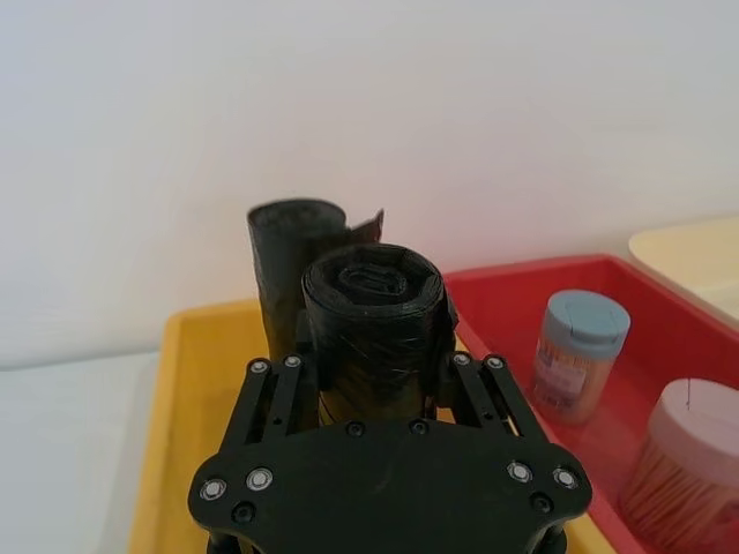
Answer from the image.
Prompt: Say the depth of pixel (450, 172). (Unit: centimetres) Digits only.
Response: 40.3

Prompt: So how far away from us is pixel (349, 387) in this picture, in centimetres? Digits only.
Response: 16.3

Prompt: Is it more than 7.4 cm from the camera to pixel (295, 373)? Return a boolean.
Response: true

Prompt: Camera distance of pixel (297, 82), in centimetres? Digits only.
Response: 33.6

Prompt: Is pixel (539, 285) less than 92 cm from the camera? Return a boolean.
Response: true

